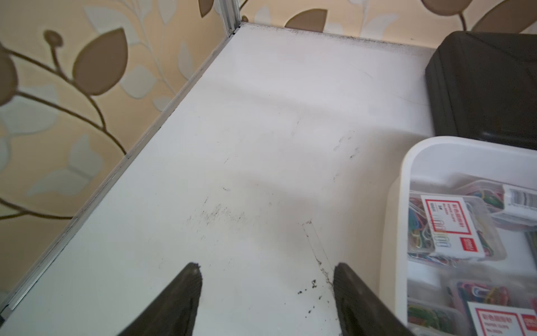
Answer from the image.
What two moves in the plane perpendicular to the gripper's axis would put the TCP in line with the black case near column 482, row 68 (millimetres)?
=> 266 to the right / 86 up
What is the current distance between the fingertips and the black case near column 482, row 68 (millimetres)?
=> 343
